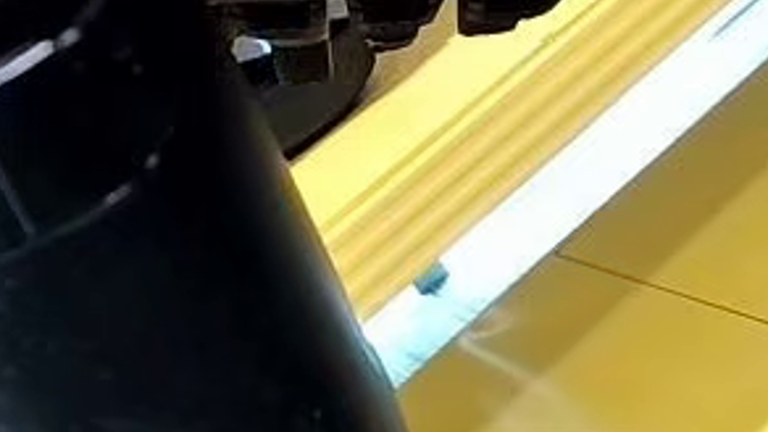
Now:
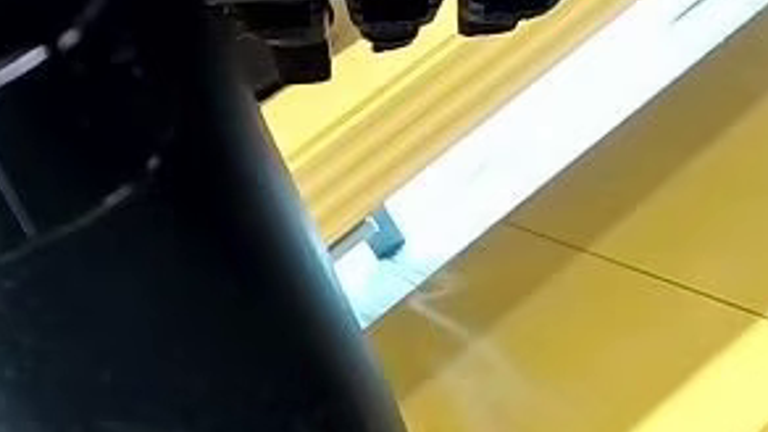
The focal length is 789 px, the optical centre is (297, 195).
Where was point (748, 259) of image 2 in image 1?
out of view
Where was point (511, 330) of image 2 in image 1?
[571, 371]
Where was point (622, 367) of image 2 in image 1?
[695, 408]
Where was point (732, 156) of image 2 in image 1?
out of view
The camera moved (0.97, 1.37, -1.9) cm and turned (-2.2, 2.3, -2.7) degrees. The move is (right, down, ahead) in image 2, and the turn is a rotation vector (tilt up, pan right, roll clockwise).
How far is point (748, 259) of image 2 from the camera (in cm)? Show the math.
Same point in image 1: out of view, so can't triangulate
Depth ~ 67.5 cm
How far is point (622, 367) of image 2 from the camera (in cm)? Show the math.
Same point in image 1: (695, 408)
Lens distortion: small
Without the rotation = (695, 408) rotated by (2.2, -2.3, 2.7) degrees = (643, 389)
Disparity in y = 389 - 367 = 22 px
Pixels from centre = 389 - 195 = 194 px
Depth = (focal length * move down - pixels from centre * move ahead) / disparity = (789 * 1.37 - 194 * (-1.9)) / 22 = (1080.93 - (-368.6)) / 22 = 1449.53 / 22 = 65.9 cm
